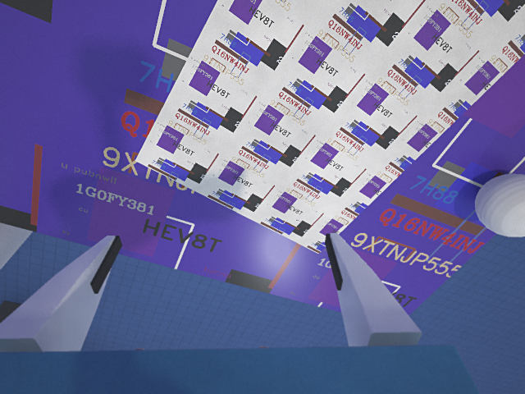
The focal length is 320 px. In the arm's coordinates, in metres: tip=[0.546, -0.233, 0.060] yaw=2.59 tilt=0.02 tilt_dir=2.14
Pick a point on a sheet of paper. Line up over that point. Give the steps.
Sheet of paper: pixel (324, 101)
Going straight down, the gripper lands at: (235, 122)
Error right in the picture ≈ 0.073 m
Error up in the picture ≈ 0.017 m
Picture right, in the arm's axes = (cos(yaw), sin(yaw)) = (cos(2.59), sin(2.59)) = (-0.852, 0.524)
Picture up, in the arm's axes = (-sin(yaw), cos(yaw)) = (-0.524, -0.852)
Move = error right × picture right + error up × picture up = 0.073 × (-0.852, 0.524) + 0.017 × (-0.524, -0.852) = (-0.071, 0.024) m
New position = tip + move = (0.546, -0.233) + (-0.071, 0.024) = (0.475, -0.209) m
Distance to move = √((-0.071)² + 0.024²) = 0.075 m
Lined up before moving (within 0.02 m)? 0.075 ≥ 0.02, so no
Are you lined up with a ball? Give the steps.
Ball: pixel (503, 205)
Going straight down, the gripper lands at: (235, 122)
Error right in the picture ≈ 0.225 m
Error up in the picture ≈ -0.060 m
Picture right, in the arm's axes = (cos(yaw), sin(yaw)) = (cos(2.59), sin(2.59)) = (-0.852, 0.524)
Picture up, in the arm's axes = (-sin(yaw), cos(yaw)) = (-0.524, -0.852)
Move = error right × picture right + error up × picture up = 0.225 × (-0.852, 0.524) + (-0.060) × (-0.524, -0.852) = (-0.160, 0.169) m
New position = tip + move = (0.546, -0.233) + (-0.160, 0.169) = (0.386, -0.064) m
Distance to move = √((-0.160)² + 0.169²) = 0.233 m
Lined up (within 0.02 m)? 0.233 ≥ 0.02, so no
